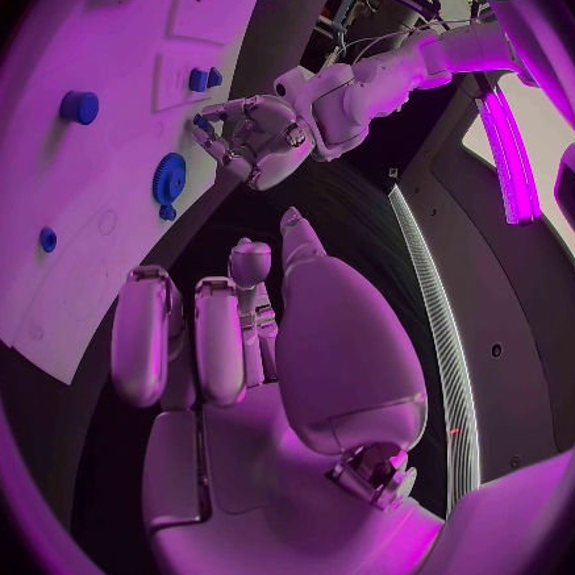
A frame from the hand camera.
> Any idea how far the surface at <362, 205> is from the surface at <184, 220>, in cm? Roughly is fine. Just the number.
208
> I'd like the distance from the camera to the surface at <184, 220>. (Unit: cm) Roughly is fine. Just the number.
31
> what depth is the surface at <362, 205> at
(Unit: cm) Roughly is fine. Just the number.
193
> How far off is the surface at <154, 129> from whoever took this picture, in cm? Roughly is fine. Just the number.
13
